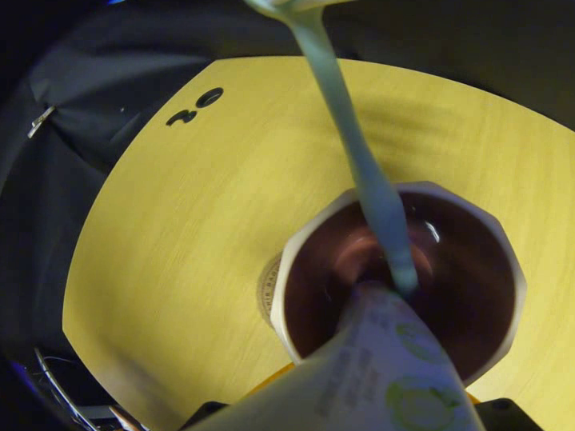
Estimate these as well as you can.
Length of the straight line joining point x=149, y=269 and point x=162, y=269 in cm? 2.9 centimeters.
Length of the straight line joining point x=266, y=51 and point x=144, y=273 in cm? 46.2 centimeters.
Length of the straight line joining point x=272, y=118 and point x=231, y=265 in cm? 21.9 centimeters.
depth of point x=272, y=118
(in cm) 32.8 centimeters.
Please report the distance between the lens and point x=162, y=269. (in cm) 29.8 centimeters.
